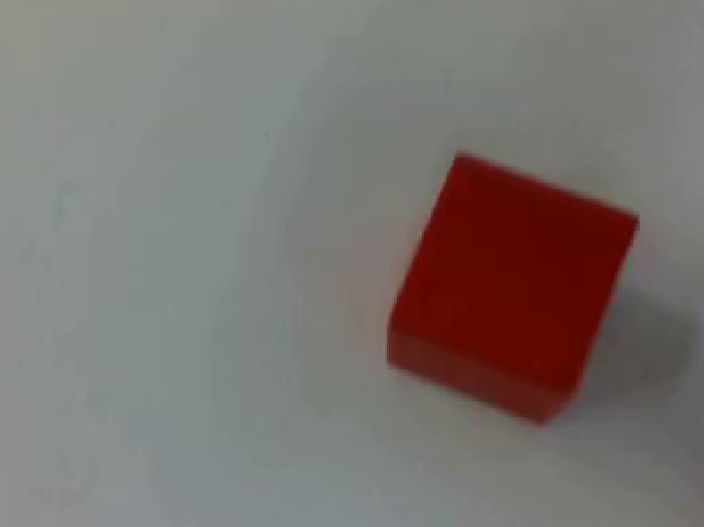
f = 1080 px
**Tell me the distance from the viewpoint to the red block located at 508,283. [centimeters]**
26.3 cm

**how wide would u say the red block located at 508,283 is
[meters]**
0.047 m

